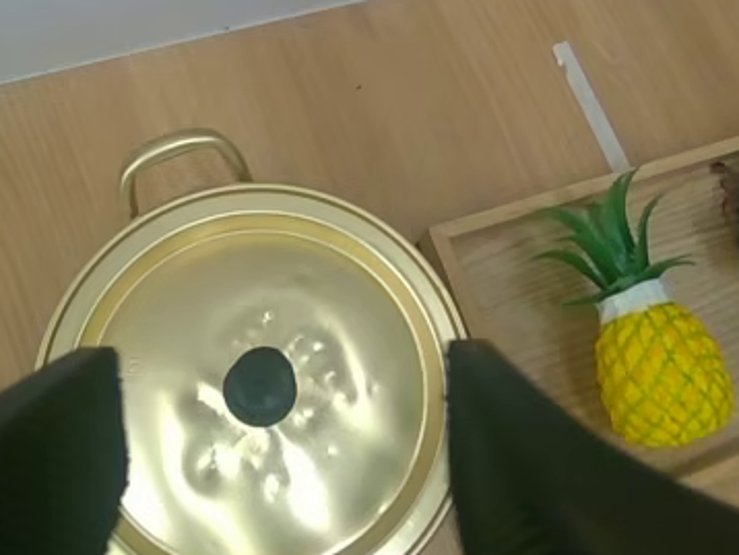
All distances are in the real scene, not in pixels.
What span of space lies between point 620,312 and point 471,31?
0.639 feet

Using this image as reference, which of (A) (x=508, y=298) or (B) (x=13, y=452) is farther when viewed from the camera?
(A) (x=508, y=298)

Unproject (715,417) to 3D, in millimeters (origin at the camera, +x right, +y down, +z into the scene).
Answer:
(152, 61, 357)

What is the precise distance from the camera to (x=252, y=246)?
0.336m

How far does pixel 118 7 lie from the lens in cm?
38.7

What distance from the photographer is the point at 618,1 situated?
488 mm

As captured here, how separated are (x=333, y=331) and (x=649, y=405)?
0.476ft

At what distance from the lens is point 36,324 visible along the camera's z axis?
1.261 feet

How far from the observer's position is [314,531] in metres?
0.309

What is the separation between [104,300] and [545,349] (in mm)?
216

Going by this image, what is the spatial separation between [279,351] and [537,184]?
0.209 m

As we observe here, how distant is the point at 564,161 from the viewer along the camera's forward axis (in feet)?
1.478

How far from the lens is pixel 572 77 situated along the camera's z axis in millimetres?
467

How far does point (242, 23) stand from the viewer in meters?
0.441

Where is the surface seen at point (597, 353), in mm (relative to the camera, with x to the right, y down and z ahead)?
(107, 35, 381)

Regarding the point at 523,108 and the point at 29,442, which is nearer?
the point at 29,442

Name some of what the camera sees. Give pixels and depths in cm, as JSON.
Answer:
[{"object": "lid", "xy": [323, 310], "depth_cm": 33.0}]

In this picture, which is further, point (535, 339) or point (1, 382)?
point (535, 339)
